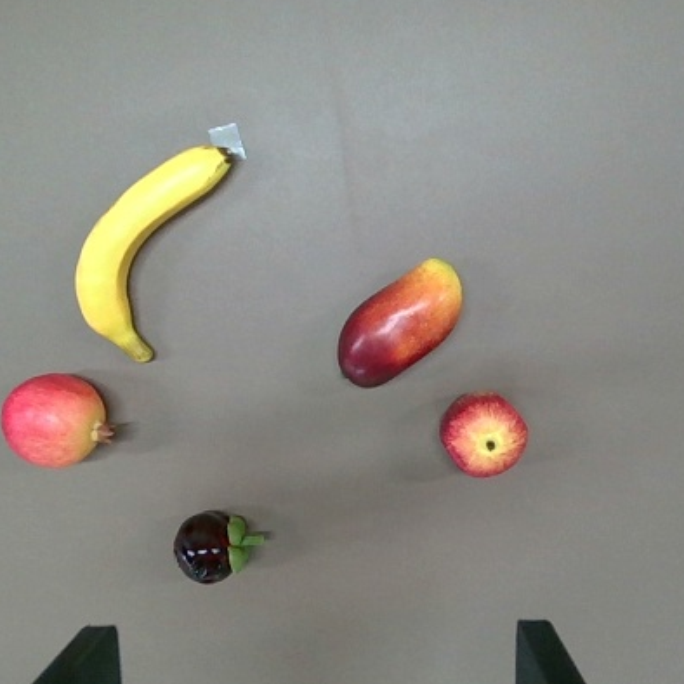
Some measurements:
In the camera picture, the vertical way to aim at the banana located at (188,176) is up.
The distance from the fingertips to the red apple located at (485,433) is 38.7cm.
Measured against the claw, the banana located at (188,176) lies left.
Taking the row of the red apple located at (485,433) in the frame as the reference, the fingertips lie below it.
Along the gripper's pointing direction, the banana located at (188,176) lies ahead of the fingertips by 37.4cm.
